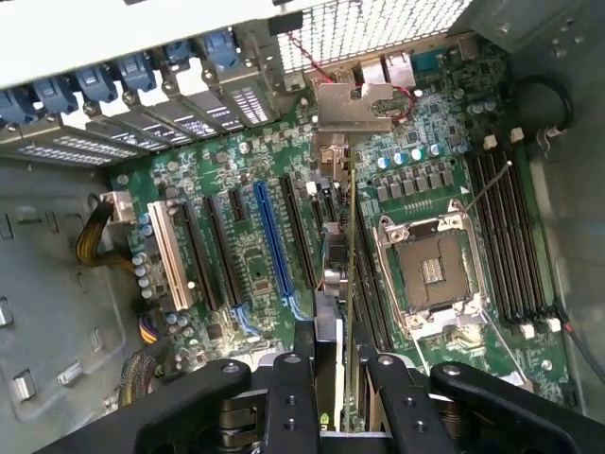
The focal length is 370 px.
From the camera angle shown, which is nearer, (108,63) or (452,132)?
(108,63)

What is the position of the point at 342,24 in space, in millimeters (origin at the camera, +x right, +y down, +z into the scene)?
(21, -109, 194)

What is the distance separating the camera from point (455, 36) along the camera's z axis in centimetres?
25.2

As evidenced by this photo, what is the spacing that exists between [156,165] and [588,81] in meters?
0.295

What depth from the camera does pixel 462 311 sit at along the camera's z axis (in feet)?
0.947

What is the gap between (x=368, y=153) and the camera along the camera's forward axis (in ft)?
0.941

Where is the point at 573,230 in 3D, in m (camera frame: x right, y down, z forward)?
(0.190, -0.001, 0.257)

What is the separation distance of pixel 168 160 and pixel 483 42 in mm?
251

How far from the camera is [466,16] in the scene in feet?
0.731

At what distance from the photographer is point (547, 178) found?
270mm

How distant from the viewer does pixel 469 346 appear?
29.7 cm

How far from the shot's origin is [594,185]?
0.750 feet

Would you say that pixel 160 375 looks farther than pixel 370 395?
Yes

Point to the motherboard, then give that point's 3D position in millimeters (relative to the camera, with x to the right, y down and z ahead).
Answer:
(256, 270), at (-36, 31, 297)

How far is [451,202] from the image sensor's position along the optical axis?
0.944ft

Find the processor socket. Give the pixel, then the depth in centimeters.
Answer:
[430,270], 29.2 centimeters

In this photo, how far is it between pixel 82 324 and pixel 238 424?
0.612 ft

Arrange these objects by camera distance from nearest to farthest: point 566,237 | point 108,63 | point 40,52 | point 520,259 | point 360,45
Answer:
point 40,52
point 108,63
point 360,45
point 566,237
point 520,259

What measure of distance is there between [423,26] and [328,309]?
18.5cm
